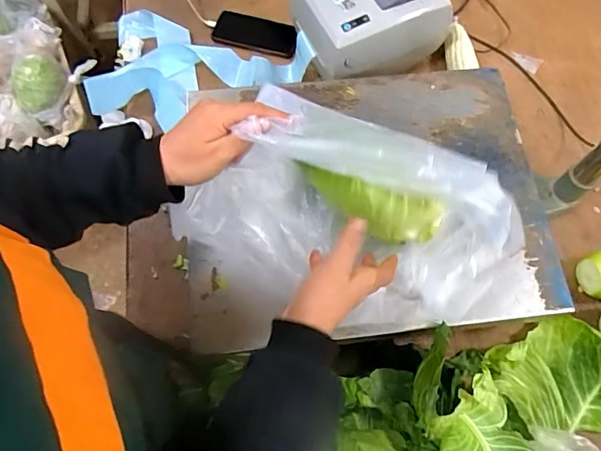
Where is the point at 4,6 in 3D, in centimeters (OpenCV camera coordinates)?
(-83.0, -61.6, 136.9)

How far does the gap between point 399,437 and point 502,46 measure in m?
0.723

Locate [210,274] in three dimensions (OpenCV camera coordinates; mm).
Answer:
(-115, 64, 627)

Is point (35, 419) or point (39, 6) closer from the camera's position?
point (35, 419)

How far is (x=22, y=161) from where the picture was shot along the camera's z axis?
1.539 feet

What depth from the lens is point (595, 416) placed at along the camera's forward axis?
2.127 ft

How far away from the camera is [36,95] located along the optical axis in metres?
1.338

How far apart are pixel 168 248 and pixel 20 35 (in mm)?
989

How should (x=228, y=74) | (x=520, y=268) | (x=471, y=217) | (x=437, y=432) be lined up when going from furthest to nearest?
(x=228, y=74), (x=520, y=268), (x=437, y=432), (x=471, y=217)

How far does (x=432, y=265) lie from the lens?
470 mm

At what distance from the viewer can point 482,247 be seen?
0.440 meters

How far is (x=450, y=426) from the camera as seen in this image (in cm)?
54.5

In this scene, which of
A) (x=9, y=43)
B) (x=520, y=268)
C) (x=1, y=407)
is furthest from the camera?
(x=9, y=43)

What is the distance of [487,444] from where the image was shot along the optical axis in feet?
1.765

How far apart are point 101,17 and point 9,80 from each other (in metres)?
0.503

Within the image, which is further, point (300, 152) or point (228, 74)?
point (228, 74)

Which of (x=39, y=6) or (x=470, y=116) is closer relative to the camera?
(x=470, y=116)

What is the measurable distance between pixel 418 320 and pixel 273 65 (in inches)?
21.71

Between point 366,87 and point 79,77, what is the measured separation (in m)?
1.003

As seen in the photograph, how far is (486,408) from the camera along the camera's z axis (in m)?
0.559

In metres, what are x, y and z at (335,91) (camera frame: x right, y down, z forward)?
(0.054, -0.203, 0.716)

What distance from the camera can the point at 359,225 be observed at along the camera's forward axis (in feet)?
1.551

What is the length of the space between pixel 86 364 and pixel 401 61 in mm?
697
